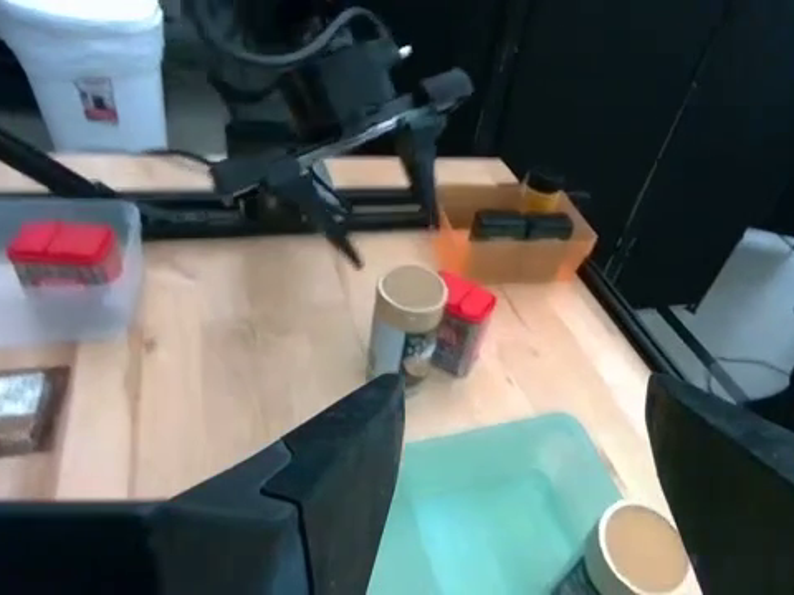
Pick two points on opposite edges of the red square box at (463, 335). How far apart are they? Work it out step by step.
Real span ≈ 9.4 cm
Edges: (460, 376), (469, 279)
Apparent span = √((469 − 460)² + (376 − 279)²) = 97 px
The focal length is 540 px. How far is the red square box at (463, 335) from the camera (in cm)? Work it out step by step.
Distance from the camera = focal length × real span ÷ apparent span = 540 × 9.4 ÷ 97 = 52.3 cm
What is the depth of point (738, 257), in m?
2.57
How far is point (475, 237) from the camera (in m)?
0.60
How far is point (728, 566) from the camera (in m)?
0.08
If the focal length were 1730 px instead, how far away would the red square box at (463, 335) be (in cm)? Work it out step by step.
Distance from the camera = focal length × real span ÷ apparent span = 1730 × 9.4 ÷ 97 = 167.6 cm
